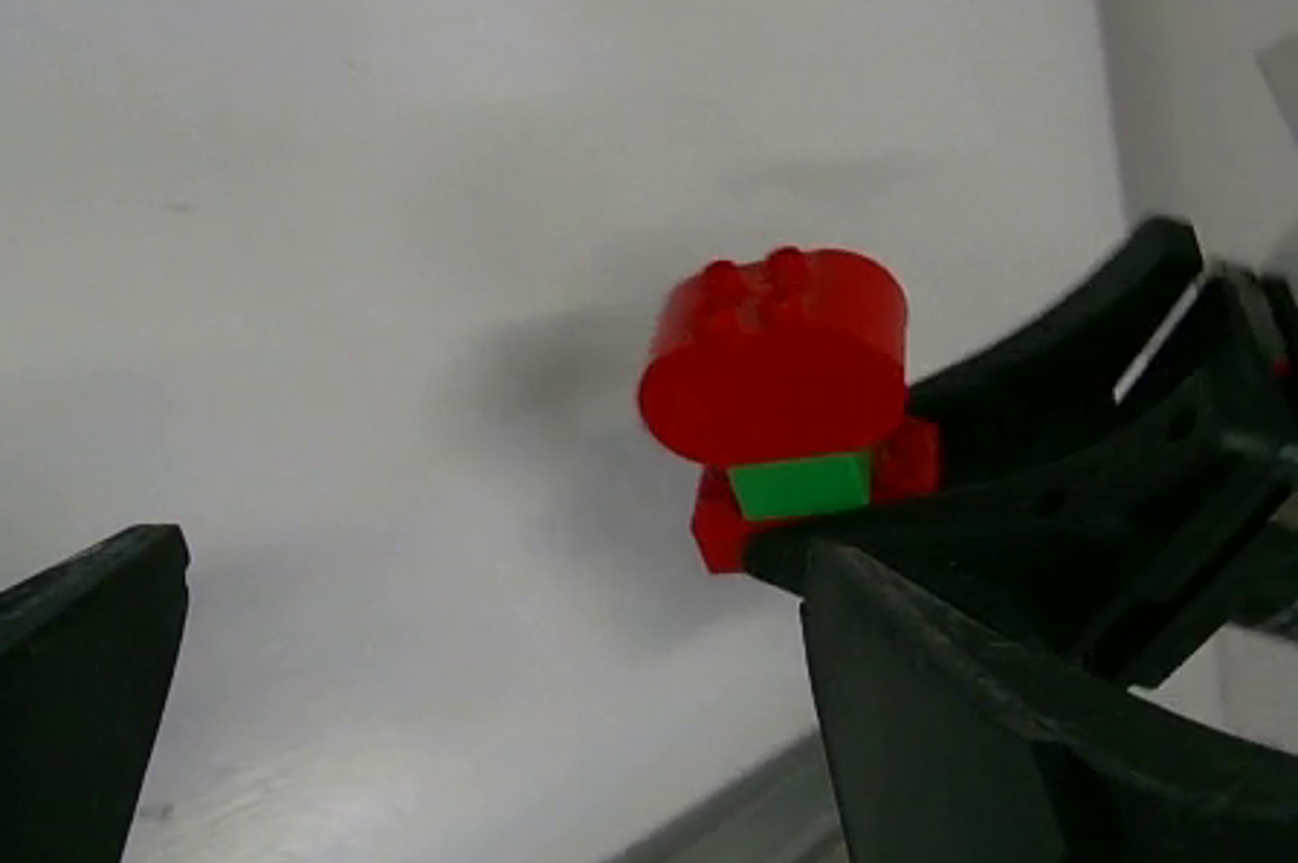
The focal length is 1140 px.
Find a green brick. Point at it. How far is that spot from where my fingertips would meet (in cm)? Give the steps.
Where the fingertips would meet: pixel (486, 560), depth ≈ 14.9 cm
Green brick: pixel (818, 482), depth ≈ 27.4 cm
Forward = object depth − fingertip depth = 27.4 − 14.9 = 12.5 cm
Right of the fingertips ≈ 7.5 cm
Down from the fingertips ≈ -0.5 cm
Distance = √(forward² + right² + down²) = √(12.5² + 7.5² + (-0.5)²) = 14.6 cm
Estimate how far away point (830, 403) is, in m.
0.258
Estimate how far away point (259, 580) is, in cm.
31.9
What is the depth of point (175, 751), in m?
0.300
